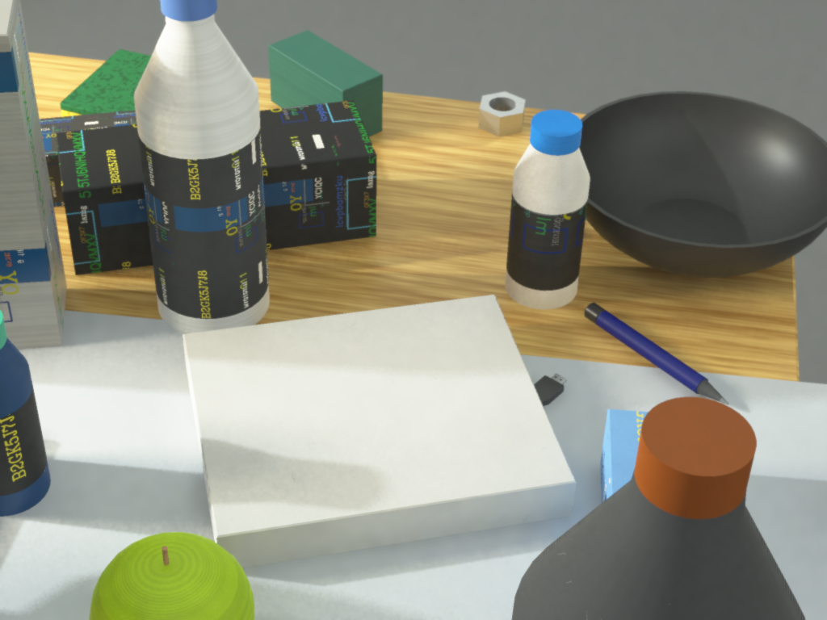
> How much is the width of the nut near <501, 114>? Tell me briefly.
Maybe 1.3in.
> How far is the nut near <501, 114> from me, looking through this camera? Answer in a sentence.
It's 42.0in away.
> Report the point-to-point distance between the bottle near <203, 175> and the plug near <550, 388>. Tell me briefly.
Roughly 9.2in in a straight line.
